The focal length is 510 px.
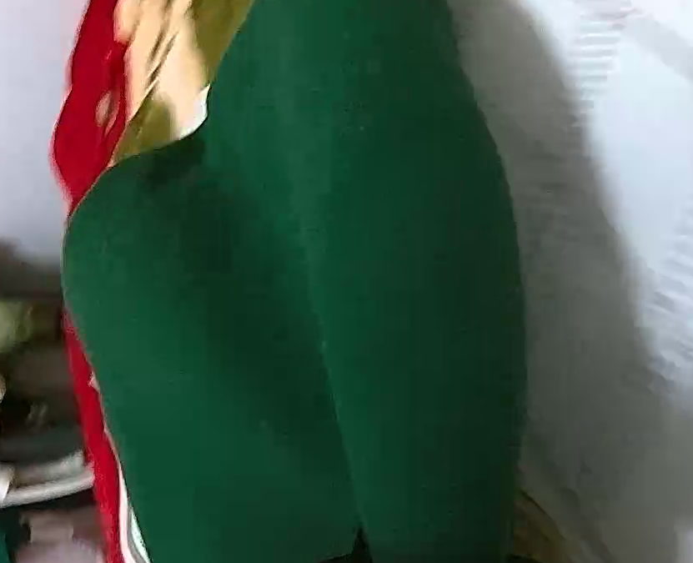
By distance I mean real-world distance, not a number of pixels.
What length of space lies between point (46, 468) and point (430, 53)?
1.55 metres

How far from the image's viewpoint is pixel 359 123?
10.4 centimetres

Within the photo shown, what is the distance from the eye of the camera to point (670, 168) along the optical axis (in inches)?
4.56

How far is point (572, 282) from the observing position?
14.0 centimetres

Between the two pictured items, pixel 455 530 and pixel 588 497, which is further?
pixel 588 497

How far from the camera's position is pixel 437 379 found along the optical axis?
0.09m

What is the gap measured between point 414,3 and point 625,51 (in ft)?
0.21

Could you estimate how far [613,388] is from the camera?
127mm

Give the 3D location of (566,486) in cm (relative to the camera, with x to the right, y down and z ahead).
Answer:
(6.7, 6.1, 13.6)

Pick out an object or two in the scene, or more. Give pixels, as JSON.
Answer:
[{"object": "red floral blanket", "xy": [142, 37]}, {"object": "green garment", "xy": [300, 286]}]

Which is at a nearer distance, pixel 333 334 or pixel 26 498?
pixel 333 334

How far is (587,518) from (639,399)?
0.136 feet

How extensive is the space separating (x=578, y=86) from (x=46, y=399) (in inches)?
66.70

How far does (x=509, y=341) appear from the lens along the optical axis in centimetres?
9.1

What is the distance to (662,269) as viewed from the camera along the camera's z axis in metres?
0.12

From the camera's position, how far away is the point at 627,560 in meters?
0.12

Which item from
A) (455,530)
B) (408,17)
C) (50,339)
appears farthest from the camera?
(50,339)

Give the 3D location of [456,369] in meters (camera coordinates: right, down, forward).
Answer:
(0.020, 0.015, 0.088)
